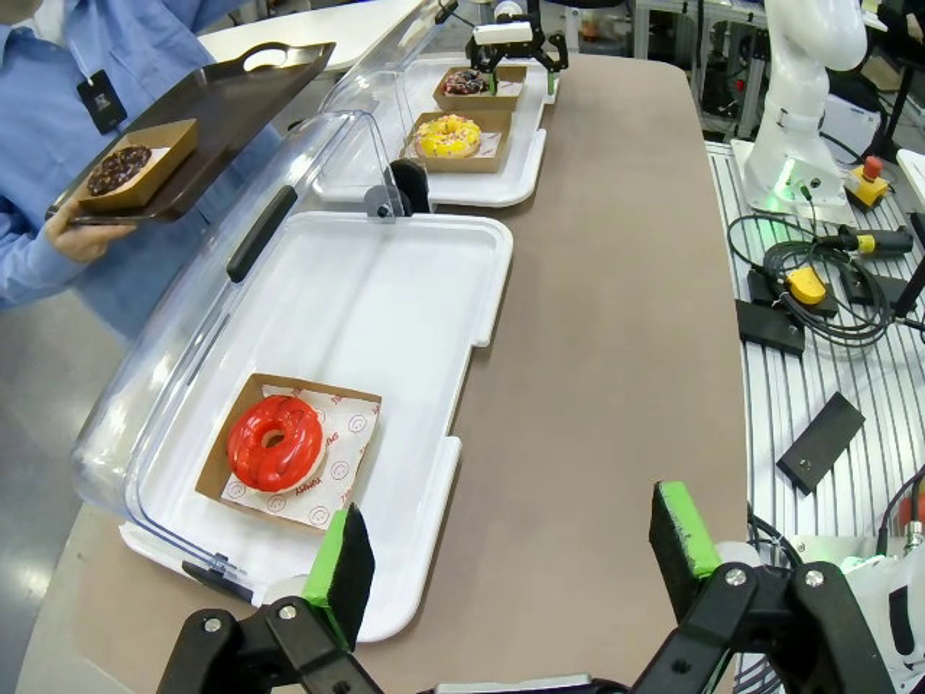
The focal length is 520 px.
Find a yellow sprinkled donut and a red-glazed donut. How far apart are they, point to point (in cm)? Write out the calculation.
Yellow sprinkled donut: at (451, 136), depth ≈ 69.6 cm
Red-glazed donut: at (270, 463), depth ≈ 41.7 cm
Offset in the image plane ≈ 42.4 cm
Depth offset = 69.6 − 41.7 = 27.9 cm
Total distance = √(offset in the image plane² + depth offset²) = √(42.4² + 27.9²) = 50.8 cm
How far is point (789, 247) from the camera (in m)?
0.736
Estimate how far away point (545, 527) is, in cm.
40.2
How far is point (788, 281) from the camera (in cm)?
67.0
